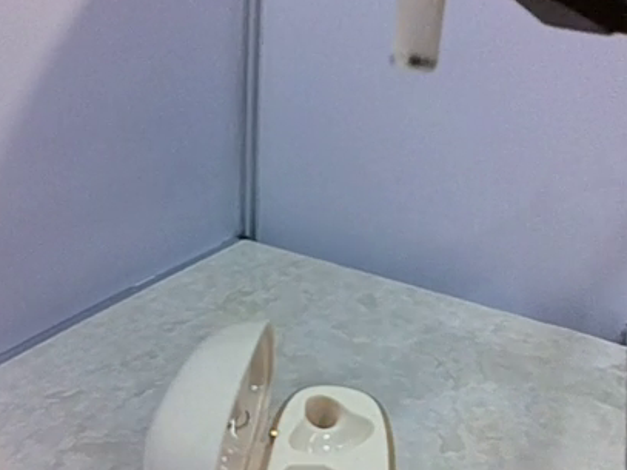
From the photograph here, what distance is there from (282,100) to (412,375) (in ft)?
1.854

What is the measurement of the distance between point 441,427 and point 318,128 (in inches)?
22.97

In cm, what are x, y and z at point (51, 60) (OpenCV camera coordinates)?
(-33.4, -22.9, 59.4)

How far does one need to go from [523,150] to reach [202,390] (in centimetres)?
77.7

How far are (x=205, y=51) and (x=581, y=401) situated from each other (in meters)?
0.780

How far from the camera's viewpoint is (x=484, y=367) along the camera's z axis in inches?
24.62

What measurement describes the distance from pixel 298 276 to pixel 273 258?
0.083 meters

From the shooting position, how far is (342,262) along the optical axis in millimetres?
981

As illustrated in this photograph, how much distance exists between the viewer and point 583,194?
2.386ft

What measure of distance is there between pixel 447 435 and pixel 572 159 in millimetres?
463

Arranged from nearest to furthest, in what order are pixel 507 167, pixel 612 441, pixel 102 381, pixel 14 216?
pixel 612 441
pixel 102 381
pixel 14 216
pixel 507 167

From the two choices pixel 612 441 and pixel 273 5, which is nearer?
pixel 612 441

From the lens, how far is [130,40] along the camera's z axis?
27.61 inches

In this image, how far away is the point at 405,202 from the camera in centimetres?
88.3

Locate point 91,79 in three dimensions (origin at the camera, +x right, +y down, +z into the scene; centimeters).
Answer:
(-30.4, -21.8, 66.0)

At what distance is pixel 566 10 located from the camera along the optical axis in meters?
0.089

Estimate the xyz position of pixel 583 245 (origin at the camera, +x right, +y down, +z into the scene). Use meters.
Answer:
(0.421, 0.011, 0.748)

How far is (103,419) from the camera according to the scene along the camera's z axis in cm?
49.7

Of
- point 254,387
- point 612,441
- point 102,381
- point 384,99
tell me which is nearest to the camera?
point 254,387

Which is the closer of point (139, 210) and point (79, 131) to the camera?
point (79, 131)

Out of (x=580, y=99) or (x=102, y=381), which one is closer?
(x=102, y=381)

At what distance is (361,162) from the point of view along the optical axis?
90.5 centimetres

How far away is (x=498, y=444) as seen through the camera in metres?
0.493
